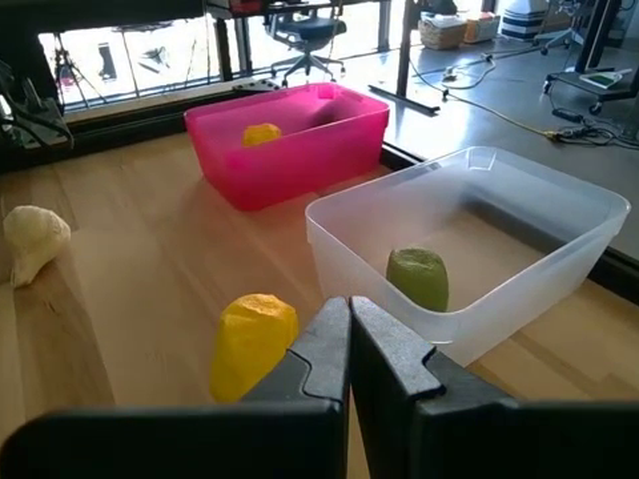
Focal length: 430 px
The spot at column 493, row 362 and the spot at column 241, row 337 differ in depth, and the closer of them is the spot at column 241, row 337.
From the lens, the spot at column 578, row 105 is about 308.4 centimetres away.
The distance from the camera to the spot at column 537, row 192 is 32.9 centimetres.
